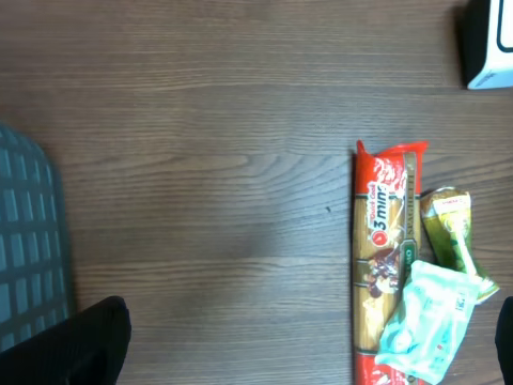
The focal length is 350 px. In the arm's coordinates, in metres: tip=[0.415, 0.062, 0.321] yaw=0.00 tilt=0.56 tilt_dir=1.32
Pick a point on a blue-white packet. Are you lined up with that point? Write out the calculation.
Blue-white packet: pixel (424, 330)
Where the gripper would land: (262, 244)
Error right in the picture: about 0.175 m
Error up in the picture: about -0.091 m
Picture right, in the arm's axes = (cos(yaw), sin(yaw)) = (cos(0.00), sin(0.00)) = (1.000, 0.000)
Picture up, in the arm's axes = (-sin(yaw), cos(yaw)) = (0.000, 1.000)
Move = error right * picture right + error up * picture up = 0.175 * (1.000, 0.000) + (-0.091) * (0.000, 1.000) = (0.175, -0.091) m
Goal = tip + move = (0.415, 0.062) + (0.175, -0.091) = (0.590, -0.029) m
Length of the move = sqrt(0.175^2 + (-0.091)^2) = 0.197 m
Lined up (within 0.02 m)? 0.197 >= 0.02, so no
